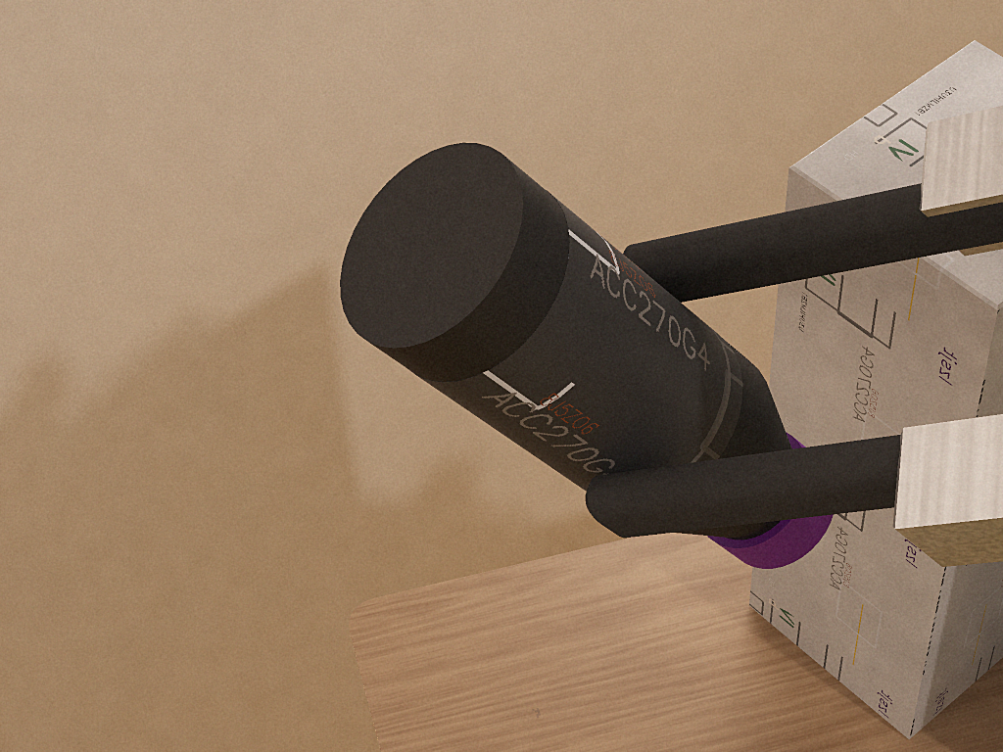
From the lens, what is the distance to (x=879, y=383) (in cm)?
57.9

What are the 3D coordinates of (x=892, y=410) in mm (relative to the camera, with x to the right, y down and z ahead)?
(107, 9, 581)

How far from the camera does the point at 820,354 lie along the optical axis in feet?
1.948

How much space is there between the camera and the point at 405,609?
0.713 meters

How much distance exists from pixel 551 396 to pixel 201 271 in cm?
55.4

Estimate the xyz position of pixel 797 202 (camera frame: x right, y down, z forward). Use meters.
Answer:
(0.078, -0.046, 0.563)

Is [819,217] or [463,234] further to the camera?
[819,217]

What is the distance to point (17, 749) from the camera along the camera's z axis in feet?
3.582

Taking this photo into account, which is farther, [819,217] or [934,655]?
[934,655]

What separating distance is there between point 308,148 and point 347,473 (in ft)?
0.741

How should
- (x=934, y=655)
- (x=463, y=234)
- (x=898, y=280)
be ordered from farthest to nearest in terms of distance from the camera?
(x=934, y=655), (x=898, y=280), (x=463, y=234)

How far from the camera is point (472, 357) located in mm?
397

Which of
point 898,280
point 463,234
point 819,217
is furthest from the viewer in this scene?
point 898,280

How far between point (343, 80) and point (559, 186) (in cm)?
16.6

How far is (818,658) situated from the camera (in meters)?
0.690

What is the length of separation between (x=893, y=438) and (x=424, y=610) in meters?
0.342

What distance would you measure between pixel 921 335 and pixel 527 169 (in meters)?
0.491

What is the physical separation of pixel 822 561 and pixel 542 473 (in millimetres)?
555

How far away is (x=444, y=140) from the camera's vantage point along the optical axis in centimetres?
97.8

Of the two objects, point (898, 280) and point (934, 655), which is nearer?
point (898, 280)

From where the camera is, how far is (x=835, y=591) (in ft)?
2.160

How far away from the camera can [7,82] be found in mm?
815

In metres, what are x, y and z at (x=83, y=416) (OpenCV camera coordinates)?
(-0.188, 0.018, 0.960)
